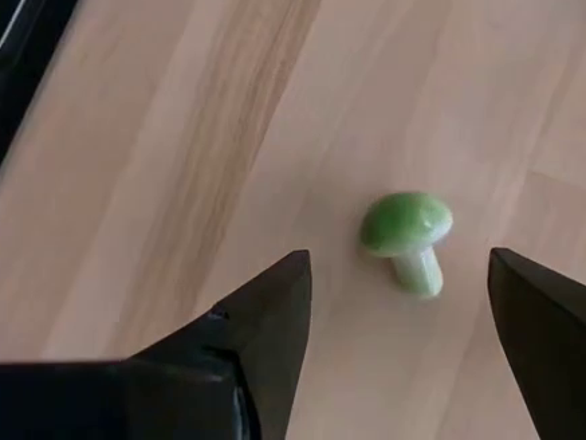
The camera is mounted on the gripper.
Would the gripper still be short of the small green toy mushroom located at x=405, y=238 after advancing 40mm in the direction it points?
no

